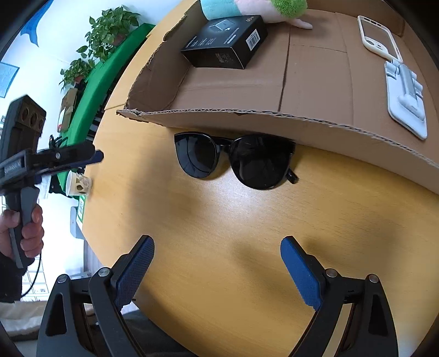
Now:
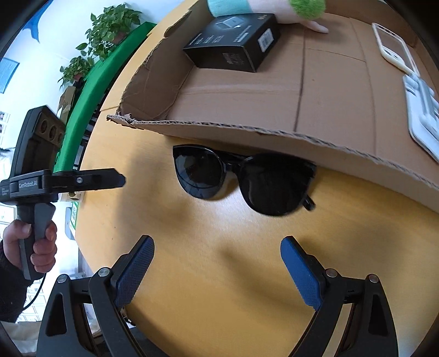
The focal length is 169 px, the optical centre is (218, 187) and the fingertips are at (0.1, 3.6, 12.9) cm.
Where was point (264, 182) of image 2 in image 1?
[251, 159]
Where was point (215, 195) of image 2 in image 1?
[211, 174]
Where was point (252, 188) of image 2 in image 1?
[242, 166]
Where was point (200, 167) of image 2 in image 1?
[197, 151]
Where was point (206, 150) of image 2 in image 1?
[202, 135]
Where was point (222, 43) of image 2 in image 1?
[214, 45]
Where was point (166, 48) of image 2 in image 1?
[166, 51]
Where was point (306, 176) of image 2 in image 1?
[286, 152]
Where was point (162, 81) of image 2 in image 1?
[163, 80]
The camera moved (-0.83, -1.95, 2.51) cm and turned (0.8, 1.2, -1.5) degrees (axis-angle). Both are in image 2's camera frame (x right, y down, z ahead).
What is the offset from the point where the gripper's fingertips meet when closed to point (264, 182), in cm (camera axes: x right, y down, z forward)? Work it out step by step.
In image 1: (251, 159)
Lens distortion: small
Without the rotation = (251, 159) rotated by (-0.8, -1.2, 1.5) degrees = (248, 162)
Disparity in y = 162 − 182 = -20 px
Pixels from centre = 162 − 187 = -25 px
Depth = (focal length × move down − pixels from centre × move ahead) ÷ disparity = (169 × (-1.95) − (-25) × 2.51) ÷ (-20) = (-329.55 − (-62.75)) ÷ (-20) = -266.8 ÷ (-20) = 13.3 cm
Right of the camera = (x − centre x) × depth ÷ focal length = (264 − 218) × 13.3 ÷ 169 = 3.6 cm
Down from the camera = (y − centre y) × depth ÷ focal length = (182 − 187) × 13.3 ÷ 169 = -0.4 cm
Offset = (right, down, depth) − fingertips = (3.6, -0.4, 13.3) − (0.1, 3.6, 12.9) = (3.5, -4.0, 0.4) cm
Between the fingers? no
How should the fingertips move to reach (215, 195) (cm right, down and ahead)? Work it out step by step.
In image 1: (211, 174)
Lens distortion: small
Without the rotation = (211, 174) rotated by (-0.8, -1.2, 1.5) degrees = (208, 176)
Disparity in y = 176 − 195 = -19 px
Pixels from centre = 176 − 187 = -11 px
Depth = (focal length × move down − pixels from centre × move ahead) ÷ disparity = (169 × (-1.95) − (-11) × 2.51) ÷ (-19) = (-329.55 − (-27.61)) ÷ (-19) = -301.94 ÷ (-19) = 15.9 cm
Right of the camera = (x − centre x) × depth ÷ focal length = (215 − 218) × 15.9 ÷ 169 = -0.3 cm
Down from the camera = (y − centre y) × depth ÷ focal length = (195 − 187) × 15.9 ÷ 169 = 0.8 cm
Offset = (right, down, depth) − fingertips = (-0.3, 0.8, 15.9) − (0.1, 3.6, 12.9) = (-0.4, -2.8, 3.0) cm
Between the fingers? no
